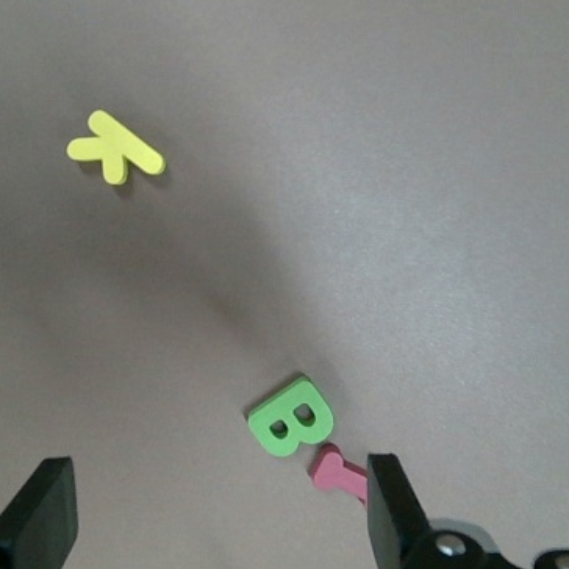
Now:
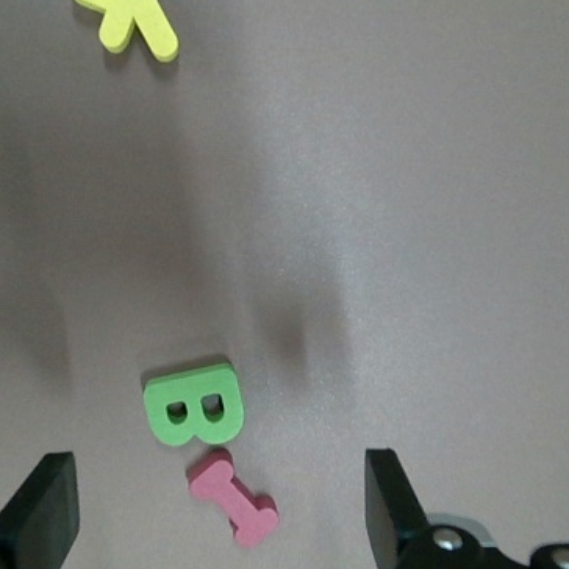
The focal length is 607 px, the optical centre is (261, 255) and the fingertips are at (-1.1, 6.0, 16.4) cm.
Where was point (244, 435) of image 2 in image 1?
[339, 426]
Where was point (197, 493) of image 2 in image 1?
[322, 484]
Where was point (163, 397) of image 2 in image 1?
[264, 421]
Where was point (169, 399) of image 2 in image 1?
[269, 421]
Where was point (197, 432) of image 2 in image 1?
[301, 438]
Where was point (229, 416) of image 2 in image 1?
[320, 417]
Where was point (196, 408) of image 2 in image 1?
[292, 420]
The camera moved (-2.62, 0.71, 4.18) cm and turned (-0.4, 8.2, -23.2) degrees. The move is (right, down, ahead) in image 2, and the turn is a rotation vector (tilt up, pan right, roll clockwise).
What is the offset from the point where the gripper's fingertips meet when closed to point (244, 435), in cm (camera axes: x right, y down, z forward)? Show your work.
Match in image 1: (339, 426)
Lens distortion: small
Without the rotation = (339, 426) rotated by (0.4, -8.2, 23.2) degrees = (181, 421)
Parallax in x = 181 − 244 = -63 px
Pixels from centre = 181 − 261 = -80 px
Depth = (focal length × move right − pixels from centre × move ahead) ÷ parallax = (607 × (-2.62) − (-80) × 4.18) ÷ (-63) = (-1590.34 − (-334.4)) ÷ (-63) = -1255.94 ÷ (-63) = 19.9 cm
Right of the camera = (x − centre x) × depth ÷ focal length = (244 − 261) × 19.9 ÷ 607 = -0.6 cm
Down from the camera = (y − centre y) × depth ÷ focal length = (435 − 255) × 19.9 ÷ 607 = 5.9 cm
From the fingertips = (right, down, depth) − fingertips = (-0.6, 5.9, 19.9) − (-1.1, 6.0, 16.4) = (0.5, -0.1, 3.5) cm
Between the fingers? no
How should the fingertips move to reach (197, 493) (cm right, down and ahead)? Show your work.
Match in image 1: (322, 484)
Lens distortion: small
Without the rotation = (322, 484) rotated by (0.4, -8.2, 23.2) degrees = (143, 469)
Parallax in x = 143 − 197 = -54 px
Pixels from centre = 143 − 261 = -118 px
Depth = (focal length × move right − pixels from centre × move ahead) ÷ parallax = (607 × (-2.62) − (-118) × 4.18) ÷ (-54) = (-1590.34 − (-493.24)) ÷ (-54) = -1097.1 ÷ (-54) = 20.3 cm
Right of the camera = (x − centre x) × depth ÷ focal length = (197 − 261) × 20.3 ÷ 607 = -2.1 cm
Down from the camera = (y − centre y) × depth ÷ focal length = (493 − 255) × 20.3 ÷ 607 = 8.0 cm
From the fingertips = (right, down, depth) − fingertips = (-2.1, 8.0, 20.3) − (-1.1, 6.0, 16.4) = (-1.0, 2.0, 3.9) cm
Between the fingers? no
